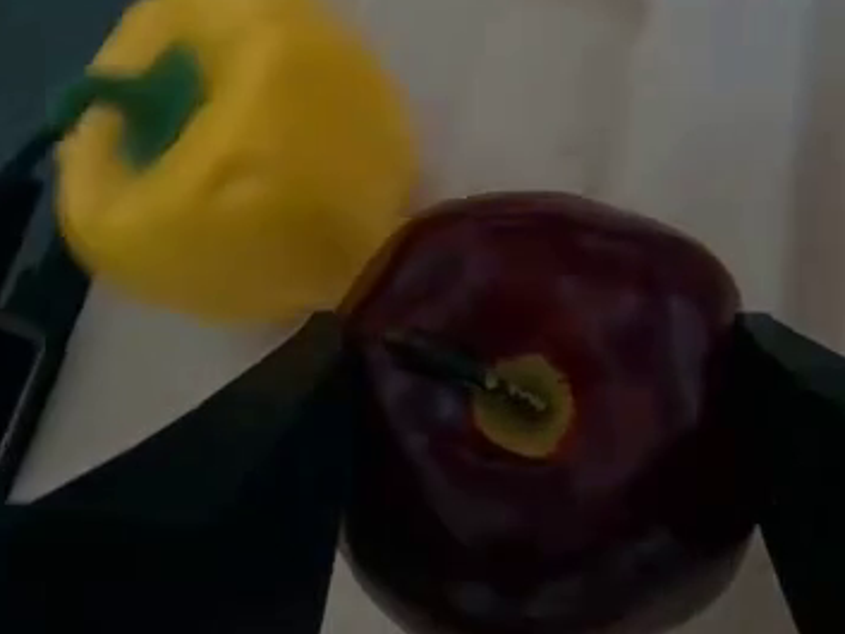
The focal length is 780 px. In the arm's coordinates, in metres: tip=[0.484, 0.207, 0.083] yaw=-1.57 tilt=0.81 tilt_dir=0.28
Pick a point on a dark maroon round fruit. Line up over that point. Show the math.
Dark maroon round fruit: pixel (537, 412)
Spot straight below the gripper: (548, 346)
Error right in the picture ≈ 0.002 m
Error up in the picture ≈ -0.012 m
Picture right, in the arm's axes = (cos(yaw), sin(yaw)) = (cos(-1.57), sin(-1.57)) = (0.001, -1.000)
Picture up, in the arm's axes = (-sin(yaw), cos(yaw)) = (1.000, 0.001)
Move = error right × picture right + error up × picture up = 0.002 × (0.001, -1.000) + (-0.012) × (1.000, 0.001) = (-0.012, -0.002) m
Target = tip + move = (0.484, 0.207) + (-0.012, -0.002) = (0.472, 0.205) m
Distance to move = √((-0.012)² + (-0.002)²) = 0.012 m
Lined up already (within 0.02 m)? 0.012 < 0.02, so yes
